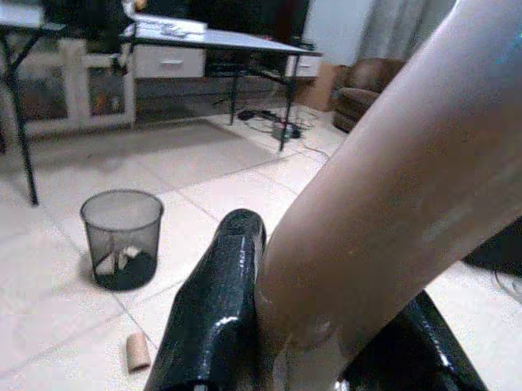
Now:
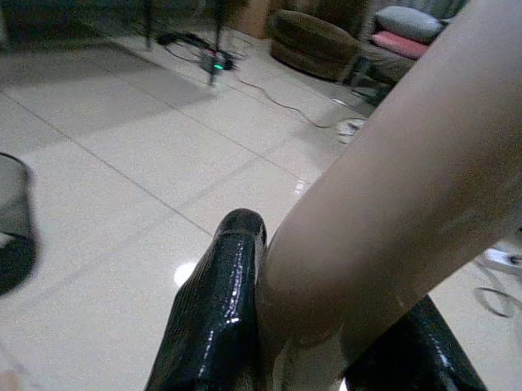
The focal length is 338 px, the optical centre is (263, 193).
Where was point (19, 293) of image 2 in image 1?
[143, 289]
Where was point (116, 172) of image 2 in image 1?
[207, 214]
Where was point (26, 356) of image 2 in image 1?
[148, 329]
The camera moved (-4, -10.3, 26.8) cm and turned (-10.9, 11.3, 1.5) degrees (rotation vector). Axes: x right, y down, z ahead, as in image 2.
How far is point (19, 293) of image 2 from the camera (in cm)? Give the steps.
In image 1: (143, 289)
Lens distortion: small
Without the rotation = (143, 289) rotated by (10.9, -11.3, -1.5) degrees = (69, 232)
Shift in y = 232 - 293 = -61 px
Pixels from centre = 232 - 193 = 39 px
Depth = (focal length * move down - pixels from centre * move ahead) / shift = (338 * (-10.3) - 39 * 26.8) / (-61) = (-3481.4 - 1045.2) / (-61) = -4526.6 / (-61) = 74.2 cm
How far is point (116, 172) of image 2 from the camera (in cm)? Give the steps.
In image 1: (207, 214)
Lens distortion: small
Without the rotation = (207, 214) rotated by (10.9, -11.3, -1.5) degrees = (134, 151)
Shift in y = 151 - 172 = -21 px
Pixels from centre = 151 - 193 = -42 px
Depth = (focal length * move down - pixels from centre * move ahead) / shift = (338 * (-10.3) - (-42) * 26.8) / (-21) = (-3481.4 - (-1125.6)) / (-21) = -2355.8 / (-21) = 112.2 cm
